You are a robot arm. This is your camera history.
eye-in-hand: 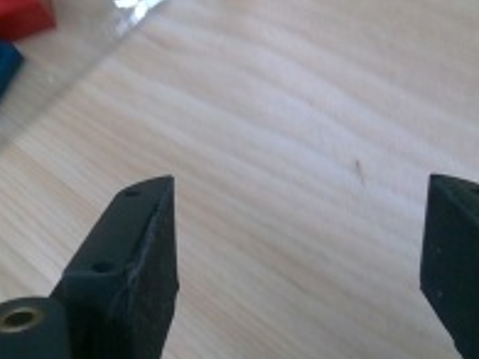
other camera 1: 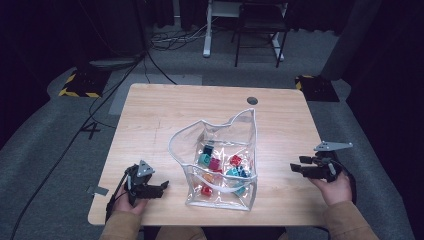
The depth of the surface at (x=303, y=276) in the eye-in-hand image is 173 mm.
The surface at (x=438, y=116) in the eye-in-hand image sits 190 mm from the camera.
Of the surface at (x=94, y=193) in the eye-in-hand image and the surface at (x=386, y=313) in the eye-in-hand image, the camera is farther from the surface at (x=94, y=193) in the eye-in-hand image.
